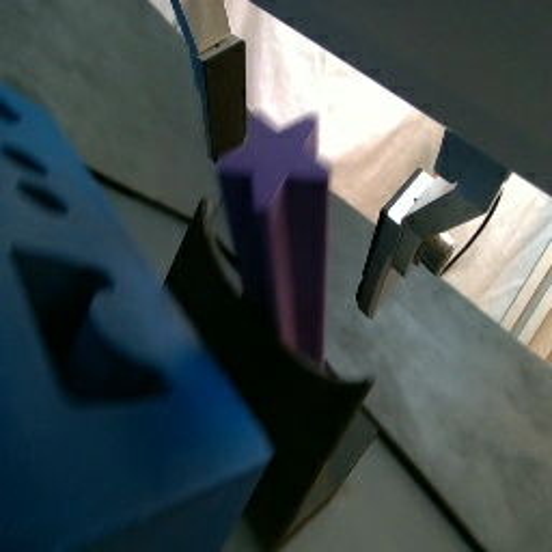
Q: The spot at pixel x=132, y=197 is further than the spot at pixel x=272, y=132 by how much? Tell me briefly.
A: 26.5cm more distance.
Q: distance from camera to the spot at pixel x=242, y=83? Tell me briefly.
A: Maybe 13.7cm.
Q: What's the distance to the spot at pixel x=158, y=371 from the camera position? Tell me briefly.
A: Maybe 10.0cm.
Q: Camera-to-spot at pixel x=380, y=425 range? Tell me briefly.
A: Somewhere near 34.0cm.
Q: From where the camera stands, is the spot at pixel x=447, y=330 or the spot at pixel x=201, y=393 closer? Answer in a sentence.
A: The spot at pixel x=201, y=393 is nearer.
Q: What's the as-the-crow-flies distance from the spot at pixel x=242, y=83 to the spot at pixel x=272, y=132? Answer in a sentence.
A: My estimate is 2.1cm.
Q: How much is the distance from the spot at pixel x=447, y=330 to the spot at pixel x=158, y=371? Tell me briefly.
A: Looks like 39.2cm.
